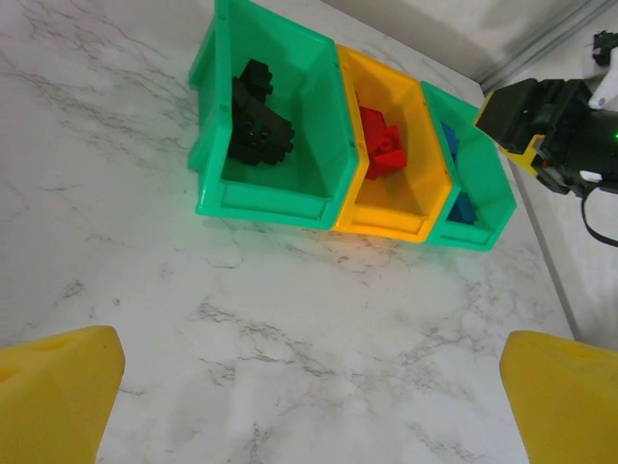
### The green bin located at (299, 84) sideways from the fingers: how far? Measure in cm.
1.5 centimeters to the left

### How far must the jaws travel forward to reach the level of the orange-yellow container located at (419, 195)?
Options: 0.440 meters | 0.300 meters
0.300 meters

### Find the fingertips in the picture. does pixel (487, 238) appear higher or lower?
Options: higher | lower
higher

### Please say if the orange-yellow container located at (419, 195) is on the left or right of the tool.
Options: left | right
right

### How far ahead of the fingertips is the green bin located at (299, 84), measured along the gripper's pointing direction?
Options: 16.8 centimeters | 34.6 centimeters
34.6 centimeters

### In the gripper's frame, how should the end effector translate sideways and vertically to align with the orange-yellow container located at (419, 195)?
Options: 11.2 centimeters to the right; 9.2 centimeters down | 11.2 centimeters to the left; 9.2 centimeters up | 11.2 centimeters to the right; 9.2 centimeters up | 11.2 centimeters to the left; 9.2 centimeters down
11.2 centimeters to the right; 9.2 centimeters down

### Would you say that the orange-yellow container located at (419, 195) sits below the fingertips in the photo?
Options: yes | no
no

